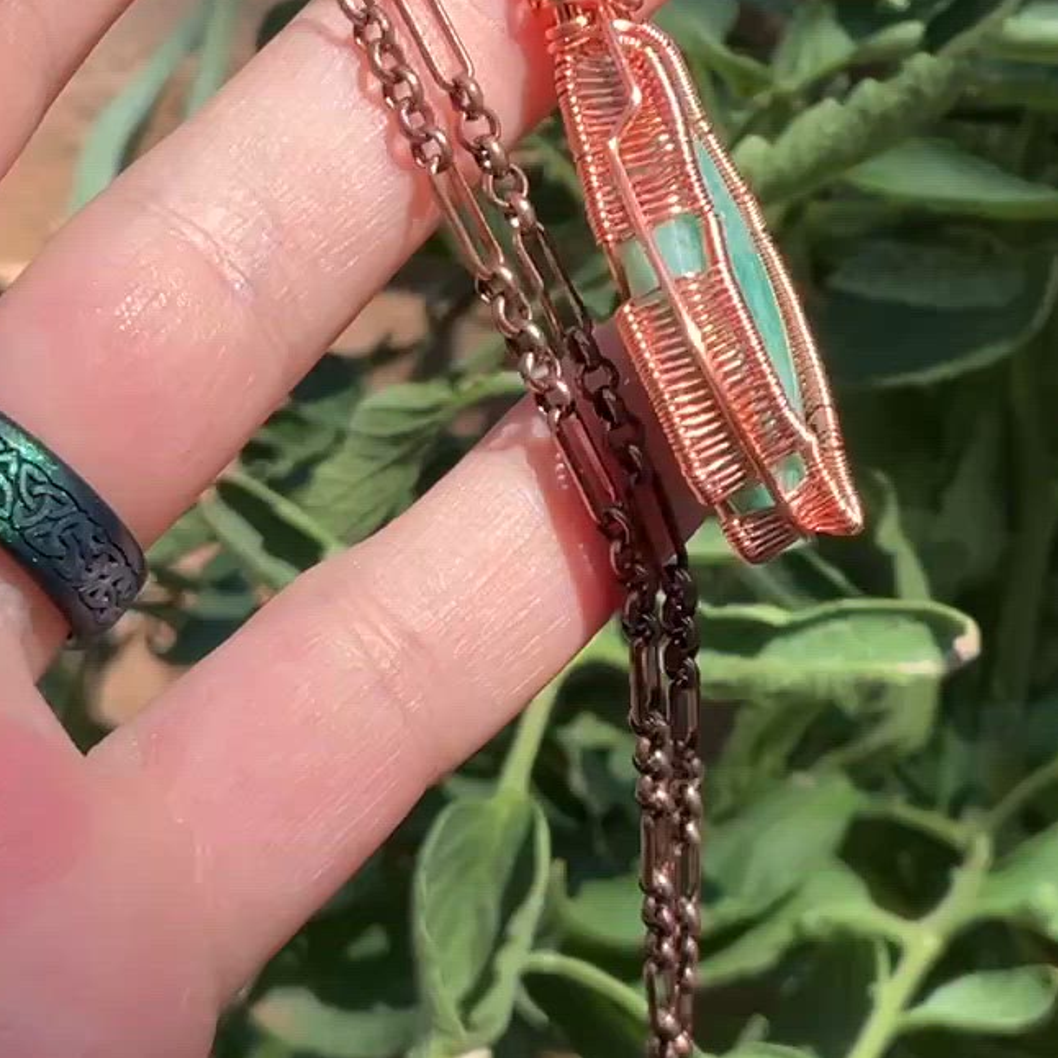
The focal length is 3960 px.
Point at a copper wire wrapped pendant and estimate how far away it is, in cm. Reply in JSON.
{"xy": [672, 225], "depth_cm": 26.3}
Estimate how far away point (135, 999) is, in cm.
26.3
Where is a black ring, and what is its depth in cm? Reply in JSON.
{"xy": [9, 495], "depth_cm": 26.5}
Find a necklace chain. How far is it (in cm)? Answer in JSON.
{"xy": [528, 325], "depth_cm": 27.3}
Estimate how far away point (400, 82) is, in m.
0.274
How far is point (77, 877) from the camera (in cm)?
26.2
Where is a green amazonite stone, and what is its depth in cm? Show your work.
Location: (747, 284)
Opposite edges: (695, 143), (791, 488)
Span in the image = sqrt((791 - 695)^2 + (488 - 143)^2) = 358 px
Physical span ≈ 2.4 cm
Distance = focal length * physical span / span in the image = 3960 * 2.4 / 358 = 26.5 cm
